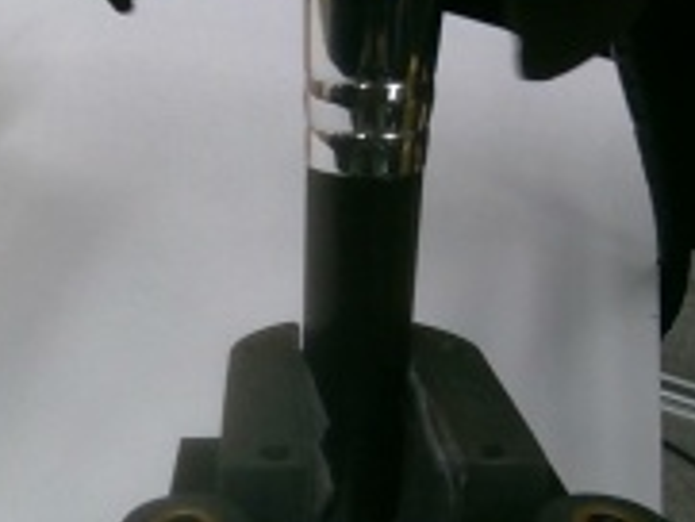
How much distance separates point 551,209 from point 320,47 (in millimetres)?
260

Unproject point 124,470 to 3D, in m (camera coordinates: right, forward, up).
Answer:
(-0.054, 0.194, -0.051)

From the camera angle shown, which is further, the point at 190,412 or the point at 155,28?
the point at 155,28

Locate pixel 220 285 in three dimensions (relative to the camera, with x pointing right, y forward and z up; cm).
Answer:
(-3.9, 25.4, -0.8)

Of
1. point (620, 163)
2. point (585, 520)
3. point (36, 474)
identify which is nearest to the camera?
point (585, 520)

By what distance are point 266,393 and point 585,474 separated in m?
0.164

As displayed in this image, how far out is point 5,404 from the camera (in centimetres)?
20.0

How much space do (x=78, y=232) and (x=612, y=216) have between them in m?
0.204

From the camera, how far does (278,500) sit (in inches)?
2.96

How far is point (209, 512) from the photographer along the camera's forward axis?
70mm

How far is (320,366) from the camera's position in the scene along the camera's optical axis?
0.095 metres

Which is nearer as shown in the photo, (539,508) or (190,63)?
(539,508)

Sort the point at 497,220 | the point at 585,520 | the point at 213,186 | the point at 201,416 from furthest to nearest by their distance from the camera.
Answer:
the point at 497,220 > the point at 213,186 > the point at 201,416 > the point at 585,520

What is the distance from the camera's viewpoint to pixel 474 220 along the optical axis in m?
0.314

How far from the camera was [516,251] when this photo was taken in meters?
0.305

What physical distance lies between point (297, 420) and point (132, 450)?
129 mm

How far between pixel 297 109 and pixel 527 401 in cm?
16.4

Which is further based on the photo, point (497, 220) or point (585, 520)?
point (497, 220)

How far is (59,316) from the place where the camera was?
0.228 m

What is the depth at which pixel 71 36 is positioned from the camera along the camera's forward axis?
1.181ft

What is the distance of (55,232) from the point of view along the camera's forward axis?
256 mm

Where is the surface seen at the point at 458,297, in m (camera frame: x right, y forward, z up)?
(0.036, 0.276, -0.012)

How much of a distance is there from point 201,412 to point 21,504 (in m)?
0.052
